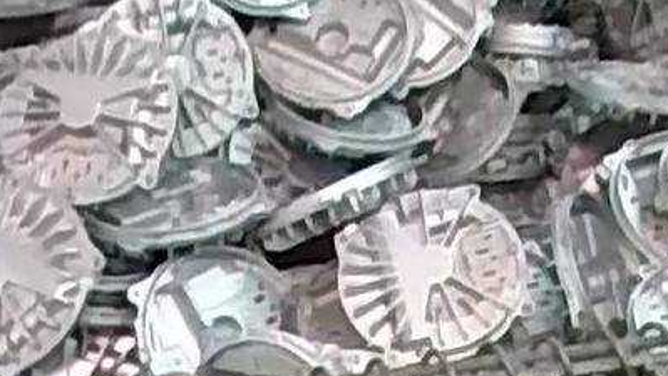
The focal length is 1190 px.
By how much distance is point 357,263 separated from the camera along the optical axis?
2.280 ft

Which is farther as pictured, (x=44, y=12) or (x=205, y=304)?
(x=44, y=12)

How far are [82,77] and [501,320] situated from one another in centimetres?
29.2

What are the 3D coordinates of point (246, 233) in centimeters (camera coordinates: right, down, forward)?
(-5.1, 2.7, 71.0)

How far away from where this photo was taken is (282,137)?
2.578ft

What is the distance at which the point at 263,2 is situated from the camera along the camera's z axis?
814 mm

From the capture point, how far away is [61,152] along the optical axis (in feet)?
2.472

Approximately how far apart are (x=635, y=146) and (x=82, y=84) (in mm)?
350

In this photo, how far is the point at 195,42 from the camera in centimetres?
78.0

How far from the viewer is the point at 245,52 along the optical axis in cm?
78.3

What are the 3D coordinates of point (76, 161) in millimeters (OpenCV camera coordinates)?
(-158, -17, 750)

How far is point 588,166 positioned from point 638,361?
1.183 feet

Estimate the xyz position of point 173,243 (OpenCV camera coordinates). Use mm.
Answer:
(-92, 32, 696)

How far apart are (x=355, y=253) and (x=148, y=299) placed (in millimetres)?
123

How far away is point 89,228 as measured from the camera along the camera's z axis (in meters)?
0.711

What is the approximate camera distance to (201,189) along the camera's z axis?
2.490 feet

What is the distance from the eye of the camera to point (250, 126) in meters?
0.795

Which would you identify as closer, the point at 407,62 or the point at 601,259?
the point at 601,259

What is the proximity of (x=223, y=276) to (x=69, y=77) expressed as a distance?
0.156m

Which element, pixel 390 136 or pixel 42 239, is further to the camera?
pixel 390 136

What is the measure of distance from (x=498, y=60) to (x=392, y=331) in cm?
24.1
